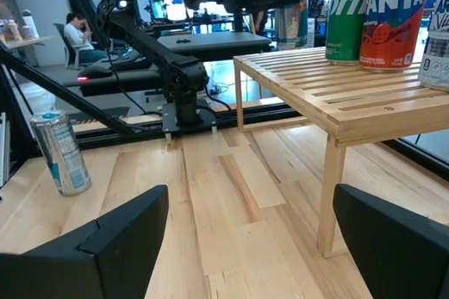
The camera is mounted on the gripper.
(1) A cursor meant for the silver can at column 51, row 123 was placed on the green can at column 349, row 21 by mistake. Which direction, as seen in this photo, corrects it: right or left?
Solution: left
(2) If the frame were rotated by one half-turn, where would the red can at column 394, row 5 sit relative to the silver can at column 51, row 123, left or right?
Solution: left
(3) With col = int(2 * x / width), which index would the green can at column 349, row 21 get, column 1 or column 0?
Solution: column 1
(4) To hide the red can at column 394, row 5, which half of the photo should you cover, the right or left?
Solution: right
